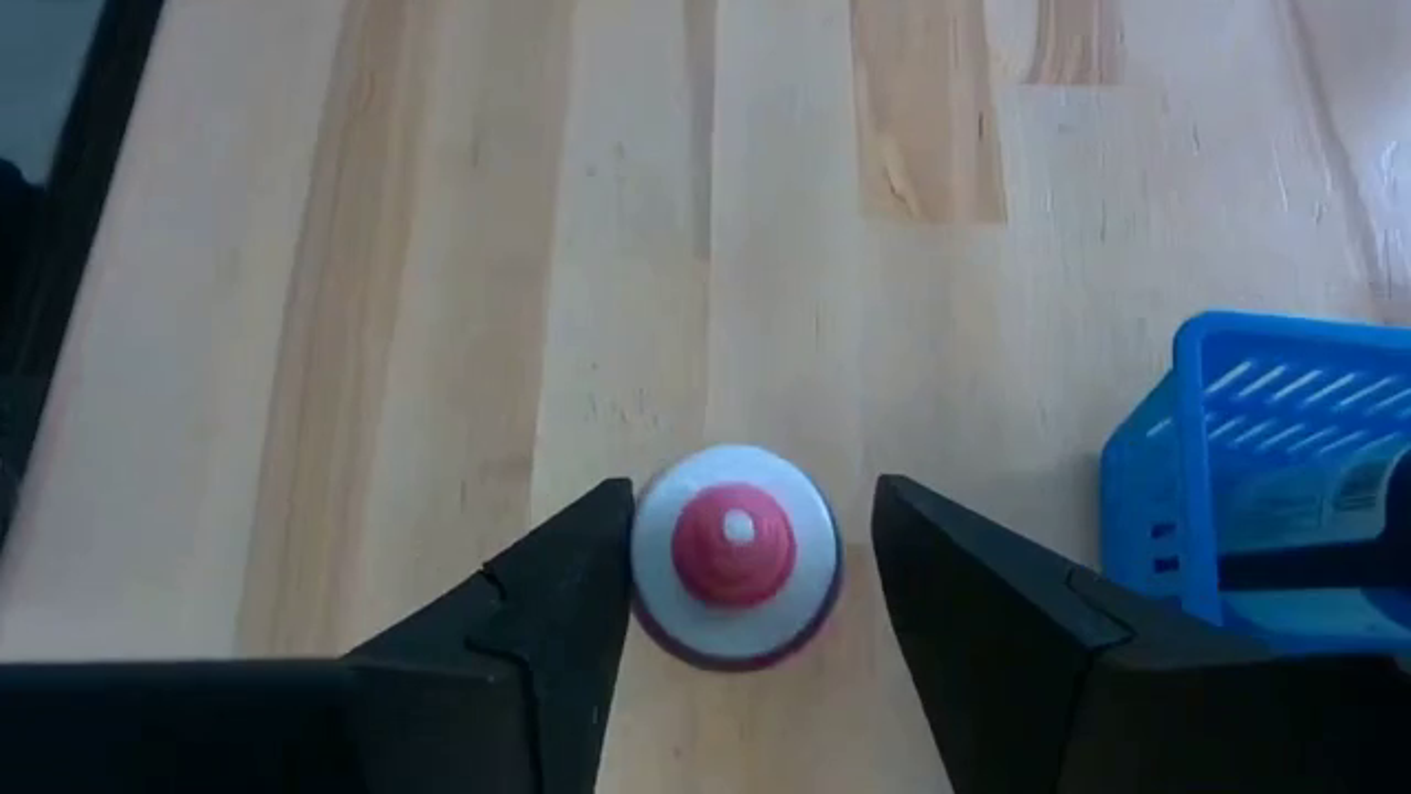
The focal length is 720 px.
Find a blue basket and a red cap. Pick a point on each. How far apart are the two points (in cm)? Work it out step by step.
Blue basket: at (1282, 395), depth ≈ 15.6 cm
Red cap: at (733, 541), depth ≈ 8.8 cm
Difference in the image plane ≈ 12.4 cm
Depth difference = 15.6 - 8.8 = 6.8 cm
Total distance = √(difference in the image plane² + depth difference²) = √(12.4² + 6.8²) = 14.1 cm
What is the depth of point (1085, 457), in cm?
19.1
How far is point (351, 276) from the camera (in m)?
0.212
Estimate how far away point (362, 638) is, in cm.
18.2
